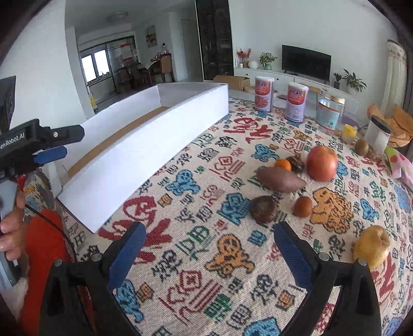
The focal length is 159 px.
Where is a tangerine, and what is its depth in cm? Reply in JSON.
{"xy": [282, 164], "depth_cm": 25.2}
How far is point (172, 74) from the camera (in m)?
3.640
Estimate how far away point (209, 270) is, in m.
0.170
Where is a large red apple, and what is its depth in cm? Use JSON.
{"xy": [321, 163], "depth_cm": 22.7}
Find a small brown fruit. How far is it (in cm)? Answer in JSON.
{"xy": [303, 206], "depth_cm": 19.3}
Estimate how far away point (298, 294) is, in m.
0.128
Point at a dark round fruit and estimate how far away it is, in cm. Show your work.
Pixel: (263, 208)
Opposite edges: (250, 215), (276, 205)
Size in pixels = √((276 - 250)² + (215 - 205)²) = 28 px
Actual size ≈ 3.7 cm
Distance from the camera = focal length · actual size / size in pixels = 159 · 3.7 / 28 = 21.0 cm
